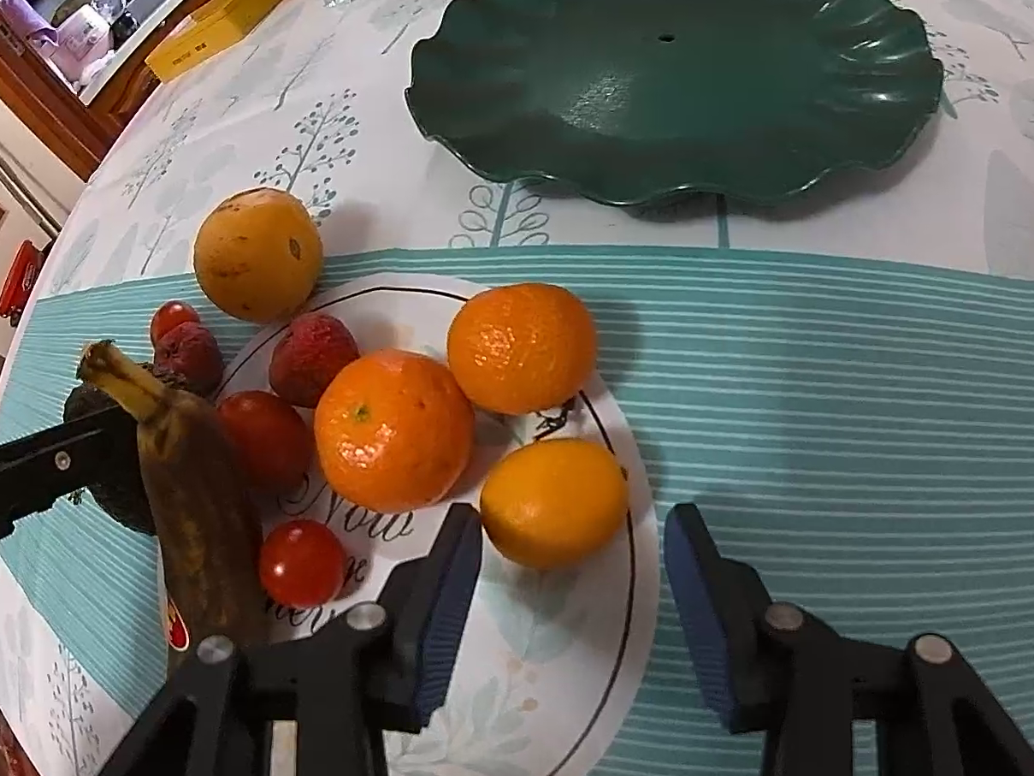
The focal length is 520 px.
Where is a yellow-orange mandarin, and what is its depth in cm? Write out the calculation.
Pixel: (554, 502)
Edge pixels: (543, 440), (568, 567)
Size in the image = √((568 - 543)² + (567 - 440)²) = 129 px
True size ≈ 3.1 cm
Depth = focal length · true size / size in the image = 520 · 3.1 / 129 = 12.5 cm
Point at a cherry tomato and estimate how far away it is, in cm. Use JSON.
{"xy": [304, 562], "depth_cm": 13.1}
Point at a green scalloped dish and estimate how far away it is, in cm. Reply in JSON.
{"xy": [674, 74], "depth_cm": 19.5}
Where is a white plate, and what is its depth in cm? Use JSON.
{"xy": [623, 656], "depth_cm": 12.4}
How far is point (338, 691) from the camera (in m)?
0.057
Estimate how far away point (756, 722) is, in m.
0.059
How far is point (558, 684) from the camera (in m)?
0.124
